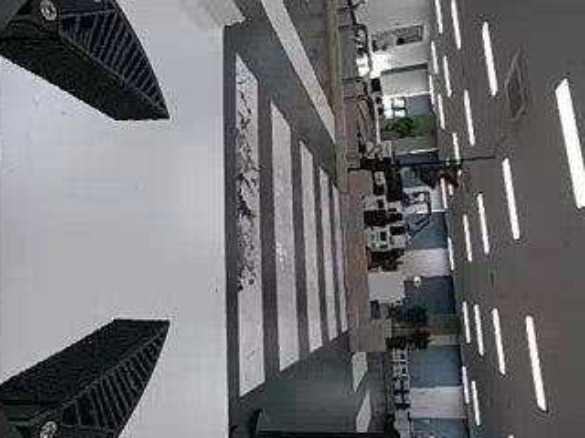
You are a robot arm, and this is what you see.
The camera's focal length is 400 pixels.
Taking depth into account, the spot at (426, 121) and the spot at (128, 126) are 1336 cm apart.
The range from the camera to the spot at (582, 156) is 354 cm.
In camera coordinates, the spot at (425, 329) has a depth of 1328 cm.
